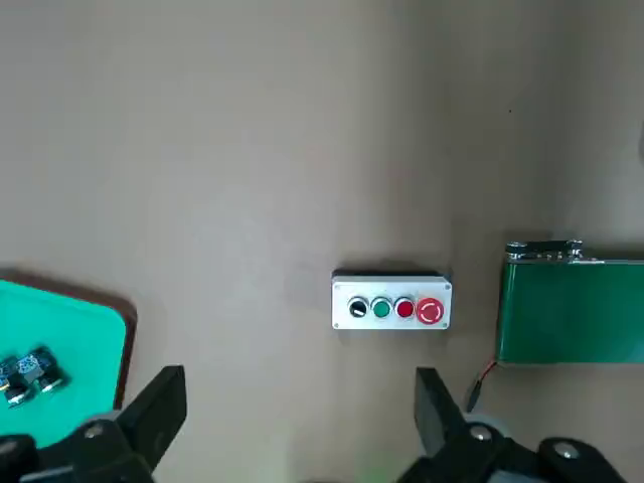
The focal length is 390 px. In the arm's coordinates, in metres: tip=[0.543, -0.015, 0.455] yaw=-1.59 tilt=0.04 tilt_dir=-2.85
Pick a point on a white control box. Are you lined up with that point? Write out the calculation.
White control box: at (369, 302)
Spot straight below the gripper: (319, 231)
Error right in the image ≈ 0.071 m
Error up in the image ≈ -0.094 m
Image right, in the arm's axes = (cos(yaw), sin(yaw)) = (cos(-1.59), sin(-1.59)) = (-0.019, -1.000)
Image up, in the arm's axes = (-sin(yaw), cos(yaw)) = (1.000, -0.019)
Move = error right × image right + error up × image up = 0.071 × (-0.019, -1.000) + (-0.094) × (1.000, -0.019) = (-0.095, -0.069) m
New position = tip + move = (0.543, -0.015) + (-0.095, -0.069) = (0.448, -0.084) m
Distance to move = √((-0.095)² + (-0.069)²) = 0.117 m
Lined up (within 0.02 m)? 0.117 ≥ 0.02, so no
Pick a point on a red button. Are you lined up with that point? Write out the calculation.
Red button: at (430, 311)
Spot straight below the gripper: (319, 231)
Error right in the image ≈ 0.154 m
Error up in the image ≈ -0.103 m
Image right, in the arm's axes = (cos(yaw), sin(yaw)) = (cos(-1.59), sin(-1.59)) = (-0.019, -1.000)
Image up, in the arm's axes = (-sin(yaw), cos(yaw)) = (1.000, -0.019)
Move = error right × image right + error up × image up = 0.154 × (-0.019, -1.000) + (-0.103) × (1.000, -0.019) = (-0.106, -0.152) m
New position = tip + move = (0.543, -0.015) + (-0.106, -0.152) = (0.437, -0.167) m
Distance to move = √((-0.106)² + (-0.152)²) = 0.185 m
Lined up (within 0.02 m)? 0.185 ≥ 0.02, so no
